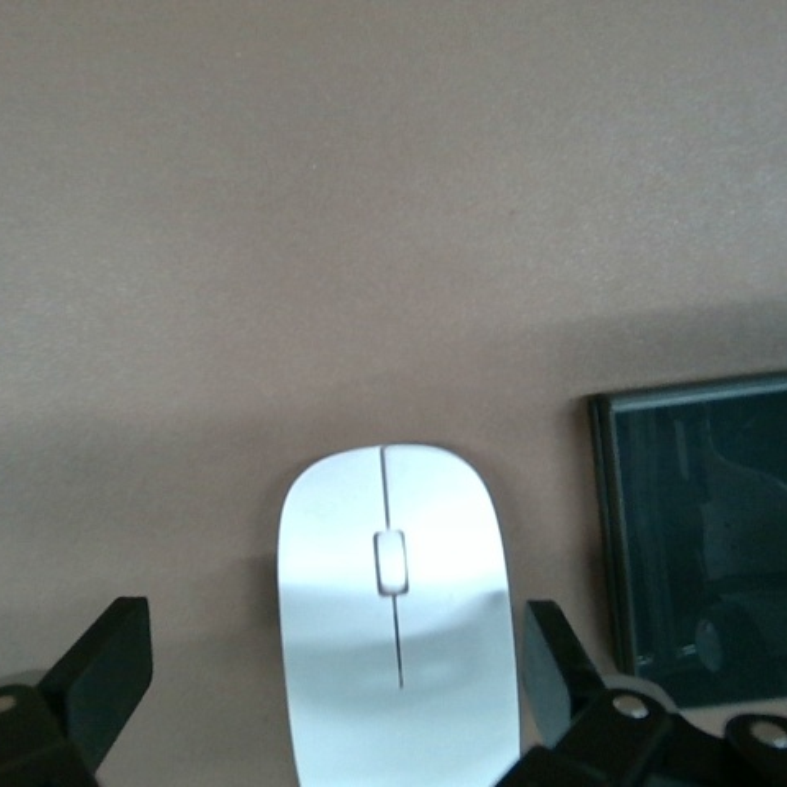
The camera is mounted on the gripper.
If the image were cropped to keep only x >= width / 2, would the phone at (750, 528) be cut out?
a. no
b. yes
Answer: a.
If you number the objects in this photo along a horizontal line so that the mouse at (399, 615) gets a larger number than the phone at (750, 528), do you start counting from the right or left?
a. right
b. left
Answer: a.
